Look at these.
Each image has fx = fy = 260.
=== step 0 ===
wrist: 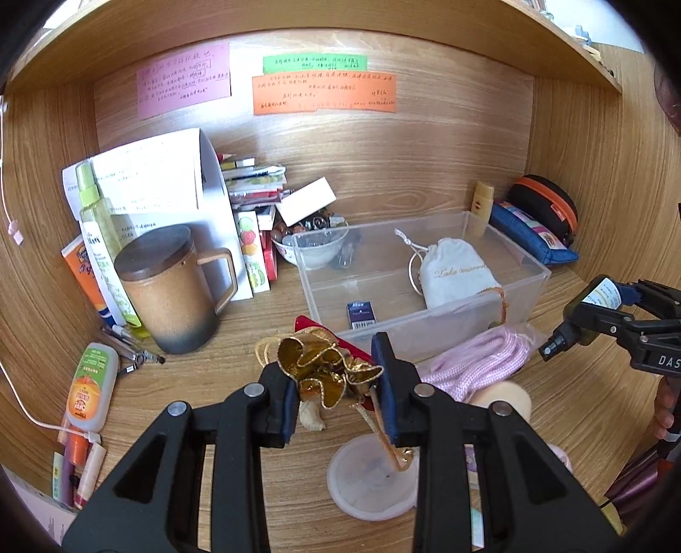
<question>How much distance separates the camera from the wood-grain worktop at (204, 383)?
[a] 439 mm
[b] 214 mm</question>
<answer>b</answer>
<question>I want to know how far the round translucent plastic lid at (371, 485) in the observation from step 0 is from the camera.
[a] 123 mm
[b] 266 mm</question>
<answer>a</answer>
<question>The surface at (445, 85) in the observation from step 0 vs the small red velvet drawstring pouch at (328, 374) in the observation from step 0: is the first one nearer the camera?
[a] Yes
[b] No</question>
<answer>b</answer>
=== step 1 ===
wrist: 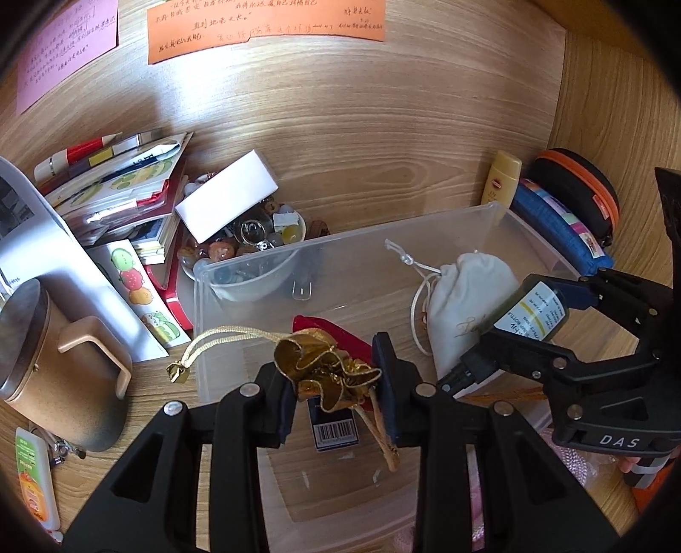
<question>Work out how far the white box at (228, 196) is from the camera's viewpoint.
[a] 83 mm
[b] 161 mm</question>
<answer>b</answer>
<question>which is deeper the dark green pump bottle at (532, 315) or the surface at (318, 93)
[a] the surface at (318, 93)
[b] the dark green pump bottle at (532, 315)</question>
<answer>a</answer>
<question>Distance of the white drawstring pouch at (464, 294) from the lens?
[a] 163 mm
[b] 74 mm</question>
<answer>a</answer>
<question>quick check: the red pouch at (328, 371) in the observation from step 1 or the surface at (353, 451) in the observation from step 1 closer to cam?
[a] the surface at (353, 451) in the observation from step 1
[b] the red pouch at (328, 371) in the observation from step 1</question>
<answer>b</answer>
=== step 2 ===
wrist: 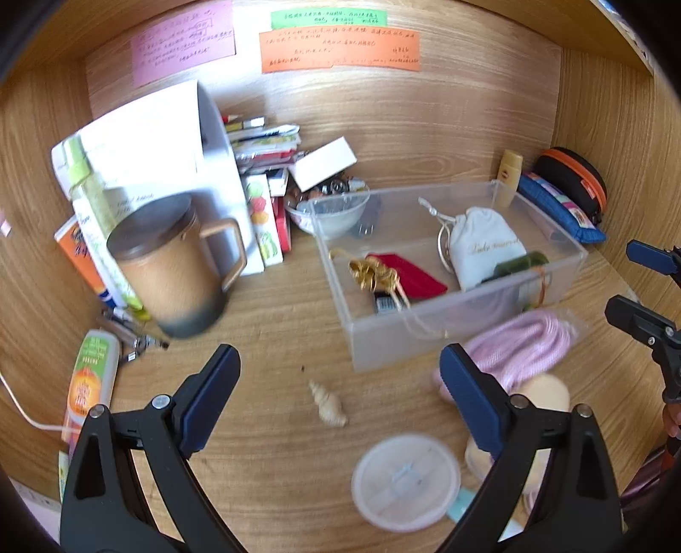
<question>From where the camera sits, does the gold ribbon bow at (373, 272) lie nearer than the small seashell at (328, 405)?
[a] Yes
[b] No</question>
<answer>b</answer>
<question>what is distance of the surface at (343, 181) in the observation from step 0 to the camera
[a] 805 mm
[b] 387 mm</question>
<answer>b</answer>
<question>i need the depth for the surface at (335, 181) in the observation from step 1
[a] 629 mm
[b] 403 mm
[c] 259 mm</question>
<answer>c</answer>
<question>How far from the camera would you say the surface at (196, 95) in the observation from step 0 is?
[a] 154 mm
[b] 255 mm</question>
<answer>b</answer>
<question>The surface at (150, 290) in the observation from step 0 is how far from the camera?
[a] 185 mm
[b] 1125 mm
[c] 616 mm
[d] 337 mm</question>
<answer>a</answer>
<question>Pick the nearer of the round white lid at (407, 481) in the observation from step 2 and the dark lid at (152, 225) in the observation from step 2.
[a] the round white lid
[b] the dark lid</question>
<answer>a</answer>
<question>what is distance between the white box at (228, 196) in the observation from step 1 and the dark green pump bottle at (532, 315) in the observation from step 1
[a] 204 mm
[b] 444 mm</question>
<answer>a</answer>
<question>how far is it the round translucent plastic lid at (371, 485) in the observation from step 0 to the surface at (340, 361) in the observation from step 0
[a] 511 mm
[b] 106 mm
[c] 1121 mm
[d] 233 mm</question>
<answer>b</answer>
